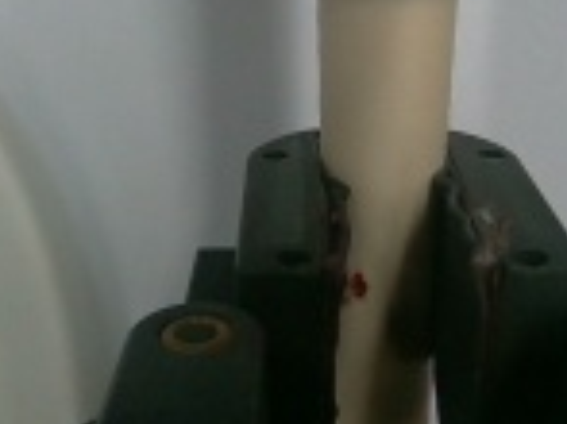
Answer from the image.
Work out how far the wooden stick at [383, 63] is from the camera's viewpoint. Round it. approximately 0.08 m
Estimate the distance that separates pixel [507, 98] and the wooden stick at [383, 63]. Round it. approximately 0.07 m
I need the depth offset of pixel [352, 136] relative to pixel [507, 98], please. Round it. approximately -0.06 m
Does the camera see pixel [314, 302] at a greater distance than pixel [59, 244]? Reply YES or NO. NO
